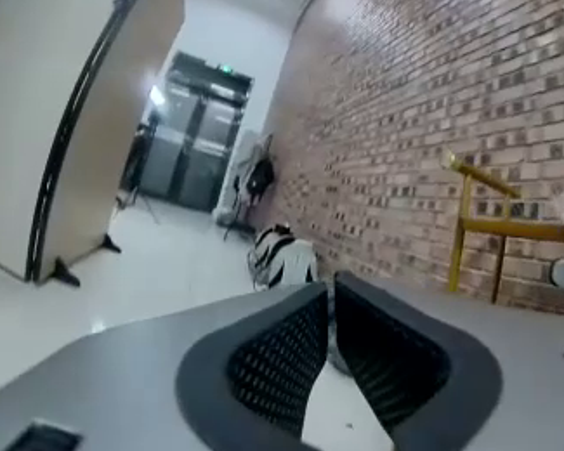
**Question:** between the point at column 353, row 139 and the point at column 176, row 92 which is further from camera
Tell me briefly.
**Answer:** The more distant is the point at column 176, row 92.

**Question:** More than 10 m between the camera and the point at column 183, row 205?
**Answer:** No

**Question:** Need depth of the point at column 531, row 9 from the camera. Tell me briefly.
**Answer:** The depth is 0.46 m.

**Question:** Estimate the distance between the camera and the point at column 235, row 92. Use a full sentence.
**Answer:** The camera is 5.25 m from the point at column 235, row 92.

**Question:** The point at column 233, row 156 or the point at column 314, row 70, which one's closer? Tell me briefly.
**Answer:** The point at column 314, row 70 is closest.

